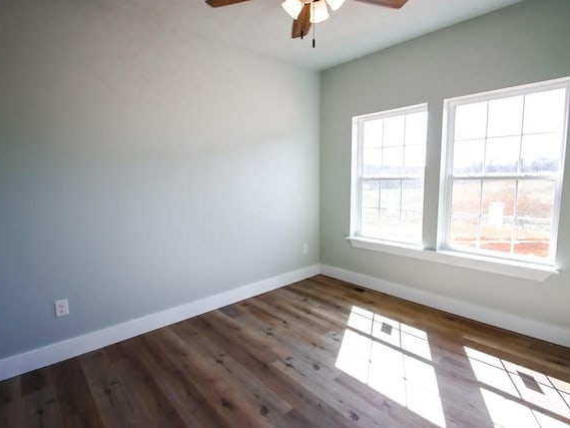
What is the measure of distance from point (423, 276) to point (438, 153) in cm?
119

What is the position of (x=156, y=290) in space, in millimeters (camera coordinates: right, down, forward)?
(-1114, 660, 2579)

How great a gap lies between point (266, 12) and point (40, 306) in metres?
2.69

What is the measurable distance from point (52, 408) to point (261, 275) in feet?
6.70

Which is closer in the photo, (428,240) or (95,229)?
(95,229)

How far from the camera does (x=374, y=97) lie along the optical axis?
10.6 ft

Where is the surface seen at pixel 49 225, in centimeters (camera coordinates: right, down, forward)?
(-163, 8, 204)

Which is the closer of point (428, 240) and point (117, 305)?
point (117, 305)

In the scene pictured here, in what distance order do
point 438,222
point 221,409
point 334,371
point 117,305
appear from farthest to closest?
point 438,222 > point 117,305 > point 334,371 > point 221,409

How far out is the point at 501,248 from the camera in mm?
2617

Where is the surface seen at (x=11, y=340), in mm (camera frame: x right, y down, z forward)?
(-1818, 838, 1951)

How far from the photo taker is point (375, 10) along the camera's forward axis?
2.31 meters

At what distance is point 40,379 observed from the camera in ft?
6.33

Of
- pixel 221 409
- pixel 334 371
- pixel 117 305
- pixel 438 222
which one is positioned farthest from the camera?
pixel 438 222

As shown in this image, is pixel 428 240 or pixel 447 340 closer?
pixel 447 340

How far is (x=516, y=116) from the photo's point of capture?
2.46 metres

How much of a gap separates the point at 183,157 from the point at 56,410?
1925mm

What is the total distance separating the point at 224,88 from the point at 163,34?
2.14 ft

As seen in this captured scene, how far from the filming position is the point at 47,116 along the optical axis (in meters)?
1.98

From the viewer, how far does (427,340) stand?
2.38 m

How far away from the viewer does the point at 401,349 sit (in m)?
2.26

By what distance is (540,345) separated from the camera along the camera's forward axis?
7.59ft

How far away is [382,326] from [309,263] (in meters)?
1.44
